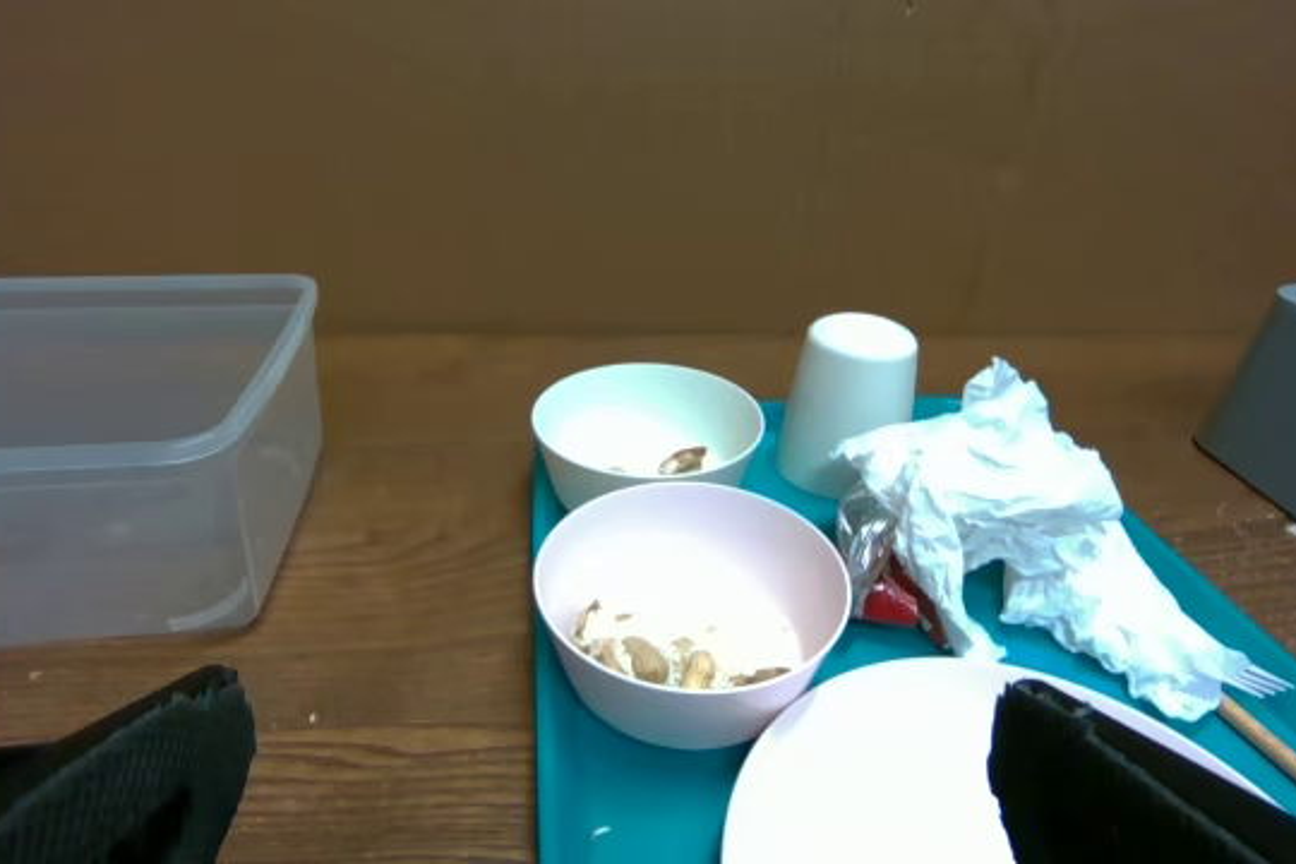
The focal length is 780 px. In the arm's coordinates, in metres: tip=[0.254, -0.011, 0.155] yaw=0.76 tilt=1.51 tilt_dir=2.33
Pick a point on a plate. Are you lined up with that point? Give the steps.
Plate: at (865, 781)
Spot straight below the gripper: below the picture
Offset right in the picture ~ 0.090 m
Offset up in the picture ~ 0.105 m
Picture right, in the arm's axes = (cos(yaw), sin(yaw)) = (cos(0.76), sin(0.76)) = (0.725, 0.689)
Picture up, in the arm's axes = (-sin(yaw), cos(yaw)) = (-0.689, 0.725)
Move = offset right * picture right + offset up * picture up = 0.090 * (0.725, 0.689) + 0.105 * (-0.689, 0.725) = (-0.007, 0.138) m
New position = tip + move = (0.254, -0.011) + (-0.007, 0.138) = (0.247, 0.127) m
Distance to move = sqrt((-0.007)**2 + 0.138**2) = 0.138 m
Lined up (within 0.02 m)? 0.138 >= 0.02, so no
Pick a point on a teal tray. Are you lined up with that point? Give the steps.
Teal tray: at (618, 783)
Spot straight below the gripper: below the picture
Offset right in the picture ~ 0.006 m
Offset up in the picture ~ 0.108 m
Picture right, in the arm's axes = (cos(yaw), sin(yaw)) = (cos(0.76), sin(0.76)) = (0.725, 0.689)
Picture up, in the arm's axes = (-sin(yaw), cos(yaw)) = (-0.689, 0.725)
Move = offset right * picture right + offset up * picture up = 0.006 * (0.725, 0.689) + 0.108 * (-0.689, 0.725) = (-0.070, 0.082) m
New position = tip + move = (0.254, -0.011) + (-0.070, 0.082) = (0.184, 0.071) m
Distance to move = sqrt((-0.070)**2 + 0.082**2) = 0.108 m
Lined up (within 0.02 m)? 0.108 >= 0.02, so no
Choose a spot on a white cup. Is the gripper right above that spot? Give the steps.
White cup: at (853, 385)
Spot straight below the gripper: below the picture
Offset right in the picture ~ 0.121 m
Offset up in the picture ~ 0.288 m
Picture right, in the arm's axes = (cos(yaw), sin(yaw)) = (cos(0.76), sin(0.76)) = (0.725, 0.689)
Picture up, in the arm's axes = (-sin(yaw), cos(yaw)) = (-0.689, 0.725)
Move = offset right * picture right + offset up * picture up = 0.121 * (0.725, 0.689) + 0.288 * (-0.689, 0.725) = (-0.111, 0.292) m
New position = tip + move = (0.254, -0.011) + (-0.111, 0.292) = (0.143, 0.281) m
Distance to move = sqrt((-0.111)**2 + 0.292**2) = 0.312 m
Lined up (within 0.02 m)? 0.312 >= 0.02, so no
